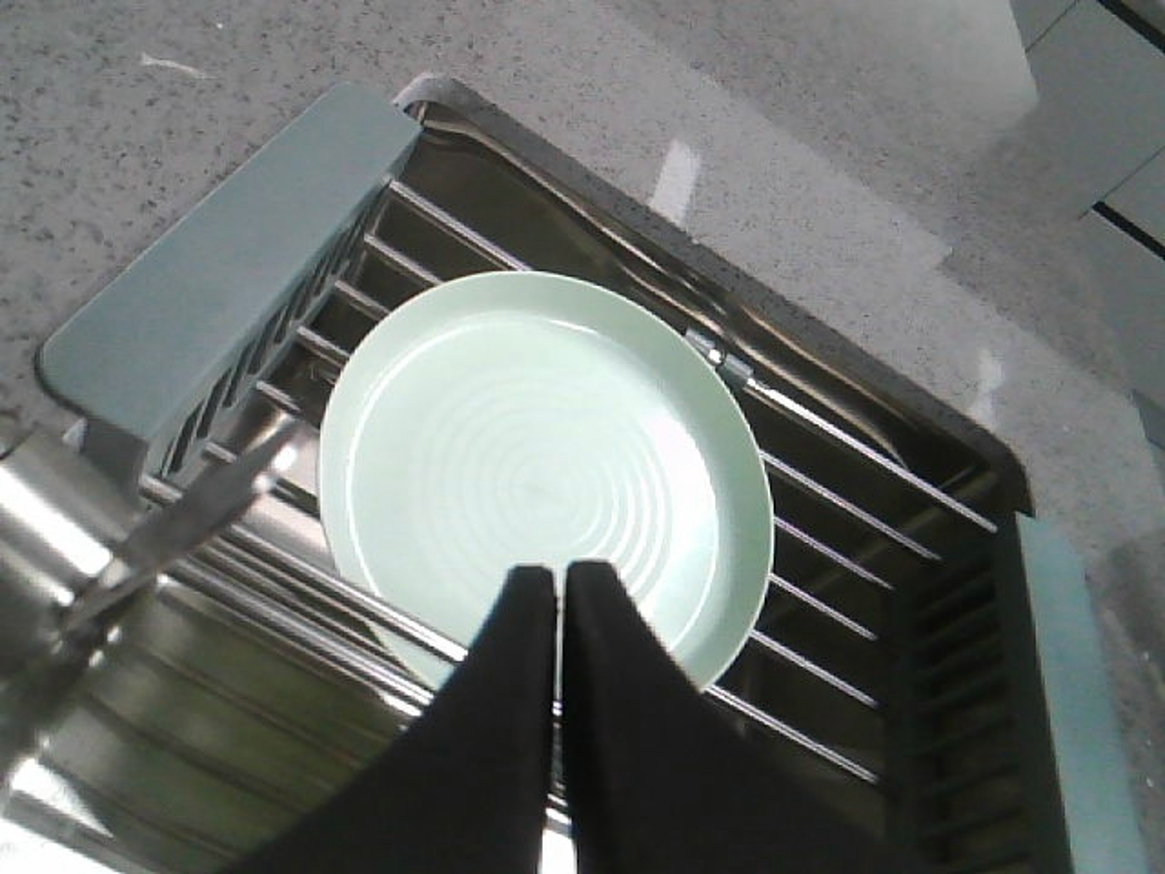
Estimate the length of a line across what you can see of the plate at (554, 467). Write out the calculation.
Physical span ≈ 18.6 cm
Endpoints: (322, 425), (770, 507)
Span in the image = √((770 − 322)² + (507 − 425)²) = 455 px
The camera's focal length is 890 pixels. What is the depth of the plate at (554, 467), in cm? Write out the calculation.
Depth = focal length × physical span ÷ span in the image = 890 × 18.6 ÷ 455 = 36.4 cm
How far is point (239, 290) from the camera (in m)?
0.29
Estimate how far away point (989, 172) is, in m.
0.69
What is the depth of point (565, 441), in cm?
38.7
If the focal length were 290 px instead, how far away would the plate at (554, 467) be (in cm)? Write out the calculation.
Depth = focal length × physical span ÷ span in the image = 290 × 18.6 ÷ 455 = 11.9 cm
